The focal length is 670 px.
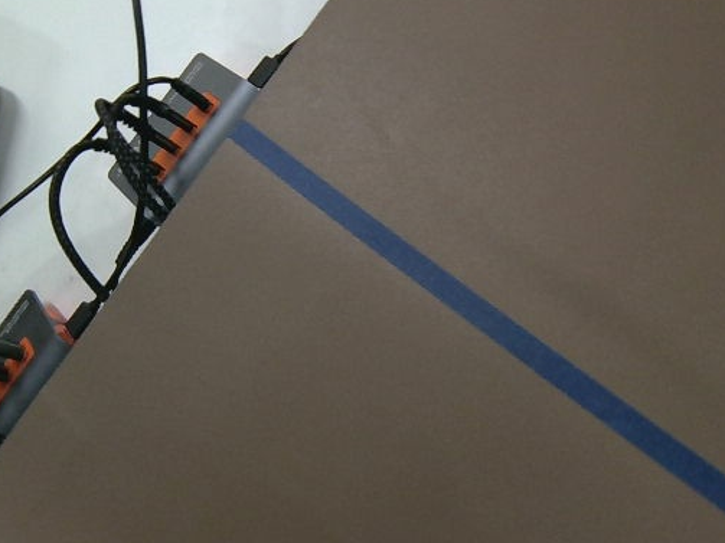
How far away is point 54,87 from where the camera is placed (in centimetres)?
45.5

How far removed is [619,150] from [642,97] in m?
0.021

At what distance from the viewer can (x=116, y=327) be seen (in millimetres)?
281

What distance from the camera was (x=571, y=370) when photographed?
0.748 ft

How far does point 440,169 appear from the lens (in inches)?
10.06

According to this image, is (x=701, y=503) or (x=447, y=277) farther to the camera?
(x=447, y=277)

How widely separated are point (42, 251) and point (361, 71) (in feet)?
0.870

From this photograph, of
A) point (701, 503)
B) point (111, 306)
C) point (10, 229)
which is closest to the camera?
point (701, 503)

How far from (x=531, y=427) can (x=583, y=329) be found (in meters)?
0.038

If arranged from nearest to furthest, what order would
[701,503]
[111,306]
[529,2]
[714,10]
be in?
1. [701,503]
2. [714,10]
3. [529,2]
4. [111,306]

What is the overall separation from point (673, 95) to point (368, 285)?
0.425ft

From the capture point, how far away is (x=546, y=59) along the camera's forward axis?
0.253 metres

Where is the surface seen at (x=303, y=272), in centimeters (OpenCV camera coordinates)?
(-2.3, 0.1, 26.2)

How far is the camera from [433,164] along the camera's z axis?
257 mm

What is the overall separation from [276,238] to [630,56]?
150 mm

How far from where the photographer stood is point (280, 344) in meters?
0.259

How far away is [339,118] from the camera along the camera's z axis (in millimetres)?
271

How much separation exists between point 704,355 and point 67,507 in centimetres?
24.9

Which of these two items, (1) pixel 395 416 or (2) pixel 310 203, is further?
(2) pixel 310 203

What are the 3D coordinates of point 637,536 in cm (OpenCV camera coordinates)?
(8.9, 8.6, 21.2)

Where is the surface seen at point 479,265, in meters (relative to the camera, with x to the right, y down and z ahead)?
(0.043, -0.002, 0.244)

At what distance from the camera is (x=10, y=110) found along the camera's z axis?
1.510ft
